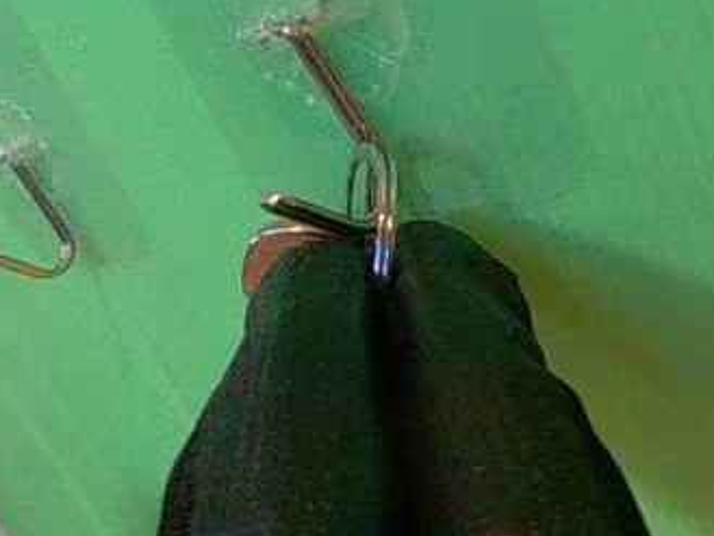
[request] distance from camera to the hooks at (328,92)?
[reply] I'd say 0.098 metres.
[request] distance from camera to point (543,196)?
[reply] I'd say 0.092 metres.
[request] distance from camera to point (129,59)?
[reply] I'd say 0.117 metres.
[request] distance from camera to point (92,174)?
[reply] I'd say 0.143 metres.
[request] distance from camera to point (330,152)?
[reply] I'd say 0.106 metres.
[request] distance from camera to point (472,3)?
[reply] I'd say 0.082 metres.
